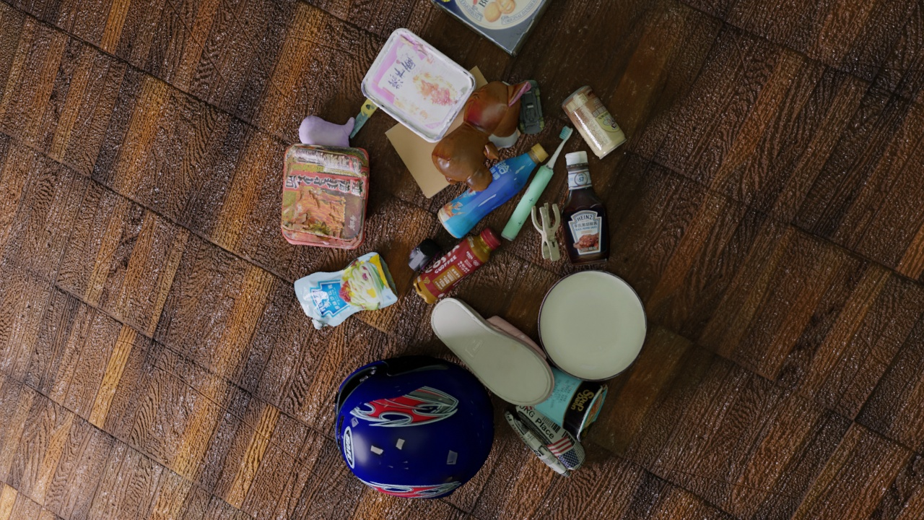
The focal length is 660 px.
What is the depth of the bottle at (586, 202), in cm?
115.1
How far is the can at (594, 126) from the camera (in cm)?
112.1
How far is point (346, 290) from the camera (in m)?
1.249
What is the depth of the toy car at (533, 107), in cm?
115.0
